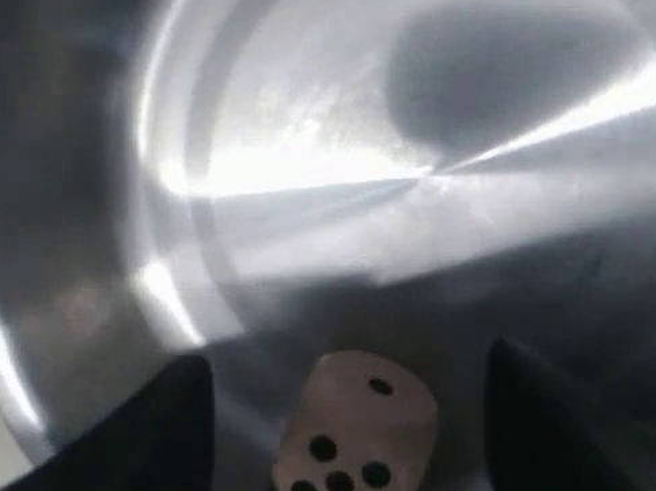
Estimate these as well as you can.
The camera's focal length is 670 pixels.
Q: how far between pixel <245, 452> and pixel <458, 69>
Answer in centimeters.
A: 10.0
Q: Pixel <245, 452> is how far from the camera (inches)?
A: 6.2
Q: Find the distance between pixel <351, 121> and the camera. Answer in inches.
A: 6.0
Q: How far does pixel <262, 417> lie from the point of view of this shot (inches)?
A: 6.5
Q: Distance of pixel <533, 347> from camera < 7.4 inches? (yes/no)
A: yes
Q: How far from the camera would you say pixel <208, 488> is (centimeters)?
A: 11.4
